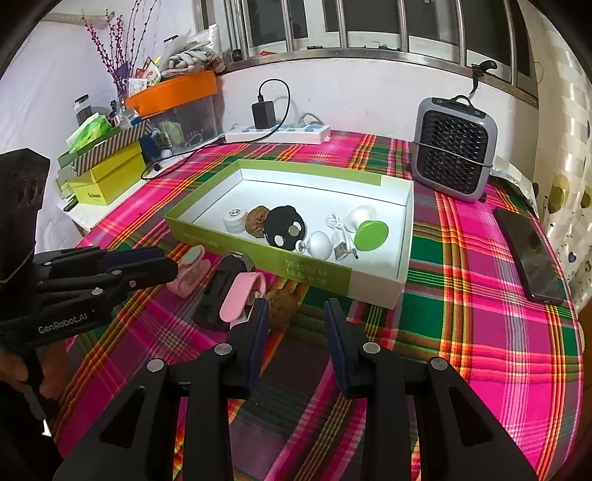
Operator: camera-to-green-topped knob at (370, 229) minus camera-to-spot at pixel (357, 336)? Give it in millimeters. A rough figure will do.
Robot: 96mm
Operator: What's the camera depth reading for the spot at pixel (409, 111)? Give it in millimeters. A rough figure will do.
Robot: 391mm
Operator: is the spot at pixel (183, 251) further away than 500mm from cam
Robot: no
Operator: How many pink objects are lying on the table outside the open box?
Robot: There are two pink objects outside the open box.
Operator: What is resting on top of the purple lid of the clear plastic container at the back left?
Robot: The clear container's lid is orange, not purple, and a plastic bag of things is resting on it.
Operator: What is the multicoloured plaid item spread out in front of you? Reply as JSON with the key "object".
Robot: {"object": "tablecloth"}
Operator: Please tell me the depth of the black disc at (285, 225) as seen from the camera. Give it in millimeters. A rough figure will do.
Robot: 201mm
